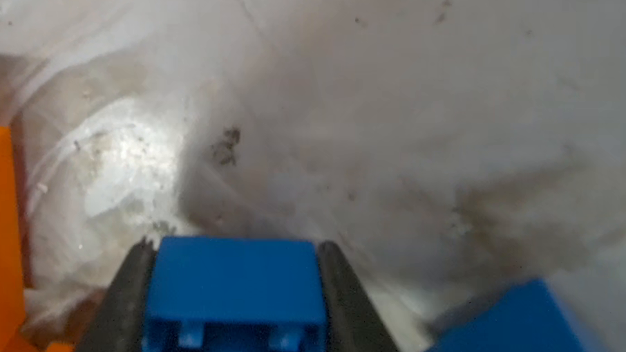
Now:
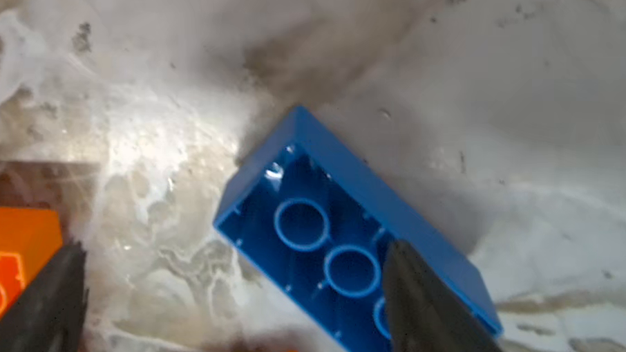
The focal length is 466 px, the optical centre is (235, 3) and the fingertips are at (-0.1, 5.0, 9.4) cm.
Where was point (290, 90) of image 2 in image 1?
[515, 249]
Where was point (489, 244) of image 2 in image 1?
out of view
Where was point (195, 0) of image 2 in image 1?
[399, 119]
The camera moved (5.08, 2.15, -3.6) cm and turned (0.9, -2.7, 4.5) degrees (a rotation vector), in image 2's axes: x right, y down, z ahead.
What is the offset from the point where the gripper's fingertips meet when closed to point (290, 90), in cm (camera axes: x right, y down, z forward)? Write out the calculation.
Match in image 1: (515, 249)
Lens distortion: small
Corrected for the turn = (515, 249) rotated by (-0.9, 2.7, -4.5) degrees = (568, 242)
Shift in x = 568 − 290 = 278 px
Pixels from centre = 568 − 235 = 333 px
Depth = (focal length × move right − pixels from centre × move ahead) ÷ shift = (466 × 5.08 − 333 × (-3.6)) ÷ 278 = (2367.28 − (-1198.8)) ÷ 278 = 3566.08 ÷ 278 = 12.8 cm
Right of the camera = (x − centre x) × depth ÷ focal length = (290 − 235) × 12.8 ÷ 466 = 1.5 cm
Down from the camera = (y − centre y) × depth ÷ focal length = (90 − 3) × 12.8 ÷ 466 = 2.4 cm
From the fingertips = (right, down, depth) − fingertips = (1.5, 2.4, 12.8) − (-0.1, 5.0, 9.4) = (1.6, -2.6, 3.4) cm
Between the fingers? no
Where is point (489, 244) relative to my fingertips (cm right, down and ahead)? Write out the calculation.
Match in image 1: out of view, so can't triangulate
Depth by eye ≈ 12.6 cm
Right of the camera ≈ 6.9 cm
Down from the camera ≈ 6.1 cm
From the fingertips = (right, down, depth) − fingertips = (6.9, 6.1, 12.6) − (-0.1, 5.0, 9.4) = (7.0, 1.1, 3.2) cm
Between the fingers? no
